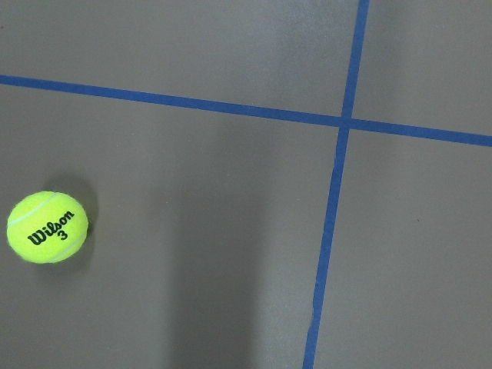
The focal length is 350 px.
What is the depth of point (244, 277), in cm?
35.8
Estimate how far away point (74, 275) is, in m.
0.376
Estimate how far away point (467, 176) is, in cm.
33.7
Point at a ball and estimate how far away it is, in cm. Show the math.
Location: (48, 223)
Opposite edges: (47, 191), (47, 262)
Span in the image = 262 - 191 = 71 px
True span ≈ 6.5 cm
Distance = focal length · true span / span in the image = 350 · 6.5 / 71 = 32.0 cm
